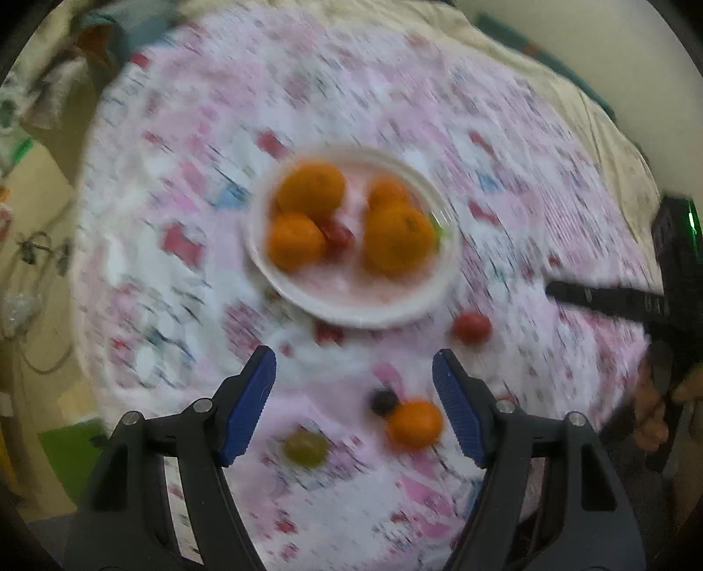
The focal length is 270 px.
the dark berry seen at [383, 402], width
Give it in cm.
Close to 2.2 centimetres.
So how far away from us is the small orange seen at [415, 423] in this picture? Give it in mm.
It's 170 millimetres away.
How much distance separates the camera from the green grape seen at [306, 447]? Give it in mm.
153 millimetres or so.
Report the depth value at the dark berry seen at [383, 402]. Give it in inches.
Somewhere near 7.4 inches.
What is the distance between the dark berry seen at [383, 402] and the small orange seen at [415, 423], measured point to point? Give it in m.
The distance is about 0.030 metres.
